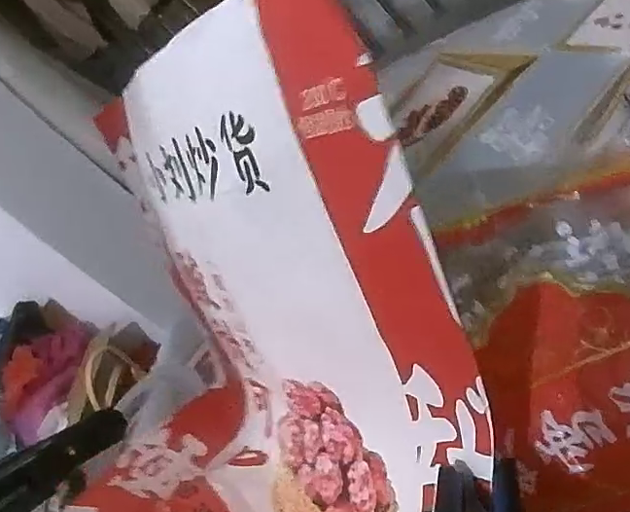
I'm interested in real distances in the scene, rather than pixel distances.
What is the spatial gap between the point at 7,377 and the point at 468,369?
1.39 meters

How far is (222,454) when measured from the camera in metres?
0.20

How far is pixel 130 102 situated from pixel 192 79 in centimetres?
5.3

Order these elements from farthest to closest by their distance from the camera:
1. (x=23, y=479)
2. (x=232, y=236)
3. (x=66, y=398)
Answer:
(x=66, y=398)
(x=23, y=479)
(x=232, y=236)

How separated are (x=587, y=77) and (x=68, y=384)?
1.28m

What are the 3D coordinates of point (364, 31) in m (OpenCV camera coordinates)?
(0.156, -0.896, 2.281)

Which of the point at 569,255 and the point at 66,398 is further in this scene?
the point at 66,398

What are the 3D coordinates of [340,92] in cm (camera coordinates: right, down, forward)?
(0.3, -2.6, 9.4)

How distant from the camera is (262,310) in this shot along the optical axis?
162 mm

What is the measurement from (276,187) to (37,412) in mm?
1314

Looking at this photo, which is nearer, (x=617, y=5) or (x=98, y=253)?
(x=617, y=5)

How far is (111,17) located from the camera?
69.01 inches

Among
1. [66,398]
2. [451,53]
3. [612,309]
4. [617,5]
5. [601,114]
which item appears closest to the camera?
[612,309]

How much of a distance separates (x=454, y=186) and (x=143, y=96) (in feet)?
0.65

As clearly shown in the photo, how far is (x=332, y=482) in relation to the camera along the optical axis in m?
0.16

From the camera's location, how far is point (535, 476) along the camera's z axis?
11.7cm

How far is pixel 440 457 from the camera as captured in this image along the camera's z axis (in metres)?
0.12

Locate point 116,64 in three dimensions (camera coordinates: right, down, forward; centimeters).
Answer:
(-66.0, -61.2, 178.6)

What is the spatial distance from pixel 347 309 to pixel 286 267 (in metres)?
0.02

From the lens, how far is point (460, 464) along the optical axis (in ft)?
0.38

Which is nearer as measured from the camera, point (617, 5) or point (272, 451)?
point (272, 451)

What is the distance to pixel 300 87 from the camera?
0.332 feet

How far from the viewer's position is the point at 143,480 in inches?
7.79
